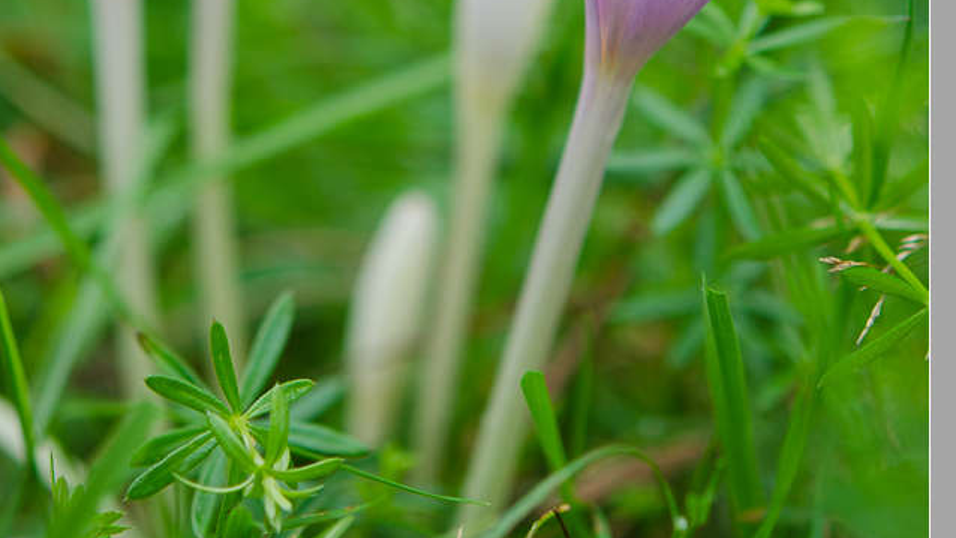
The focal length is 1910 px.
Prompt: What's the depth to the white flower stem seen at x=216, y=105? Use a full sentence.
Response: Measured from the camera, the white flower stem seen at x=216, y=105 is 29.6 centimetres away.

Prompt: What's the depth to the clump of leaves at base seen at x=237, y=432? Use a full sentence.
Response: Measured from the camera, the clump of leaves at base seen at x=237, y=432 is 22.9 centimetres away.

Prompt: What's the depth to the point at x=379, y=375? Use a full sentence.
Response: Measured from the camera, the point at x=379, y=375 is 28.9 centimetres away.

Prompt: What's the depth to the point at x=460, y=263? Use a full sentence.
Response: Measured from the camera, the point at x=460, y=263 is 28.2 centimetres away.

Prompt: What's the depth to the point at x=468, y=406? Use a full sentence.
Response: Measured from the camera, the point at x=468, y=406 is 31.0 centimetres away.

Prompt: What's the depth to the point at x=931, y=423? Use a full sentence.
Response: Measured from the camera, the point at x=931, y=423 is 25.0 centimetres away.

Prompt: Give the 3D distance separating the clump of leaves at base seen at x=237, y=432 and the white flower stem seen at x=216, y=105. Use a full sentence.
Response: The clump of leaves at base seen at x=237, y=432 and the white flower stem seen at x=216, y=105 are 7.7 centimetres apart.

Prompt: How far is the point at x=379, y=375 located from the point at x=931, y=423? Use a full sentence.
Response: In the real scene, the point at x=379, y=375 and the point at x=931, y=423 are separated by 8.2 centimetres, point to point.

